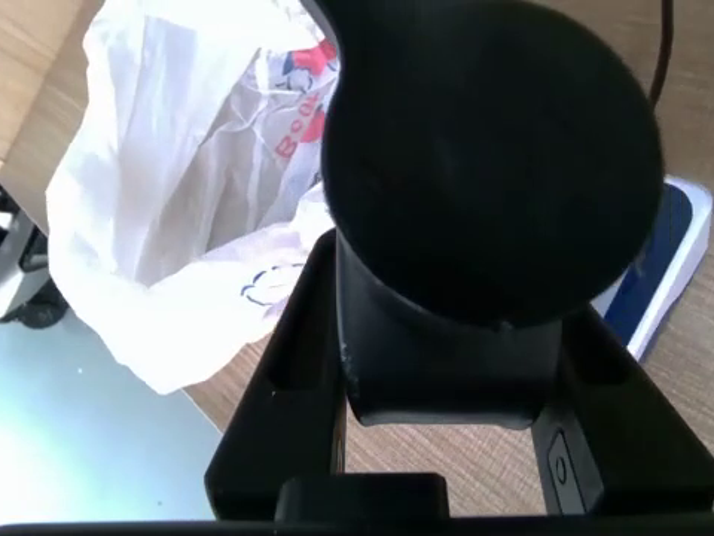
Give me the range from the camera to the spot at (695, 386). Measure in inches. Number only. 7.6
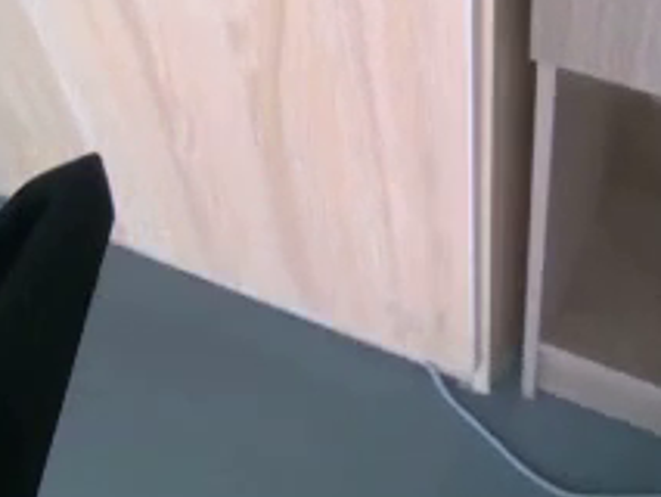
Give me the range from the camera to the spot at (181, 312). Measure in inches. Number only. 50.4
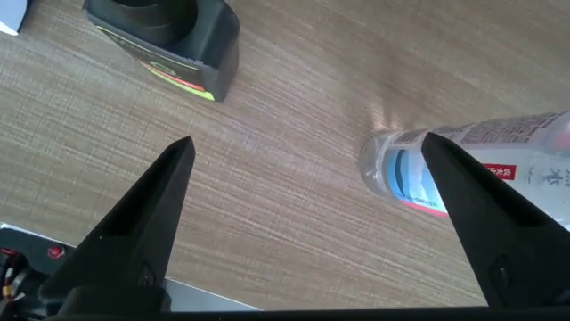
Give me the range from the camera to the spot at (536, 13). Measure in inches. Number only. 11.0
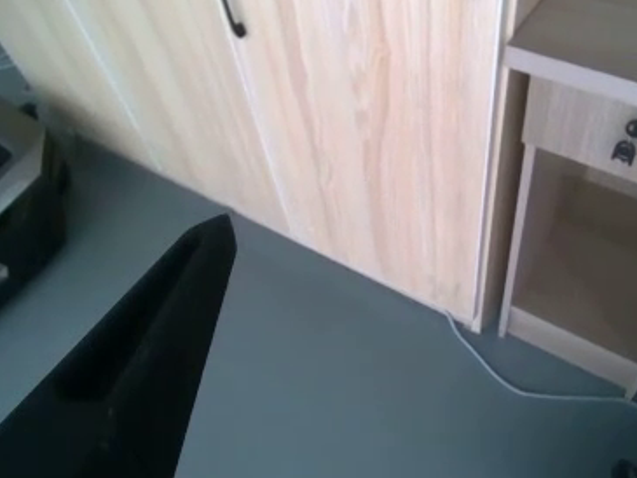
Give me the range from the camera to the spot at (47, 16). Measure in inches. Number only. 47.5
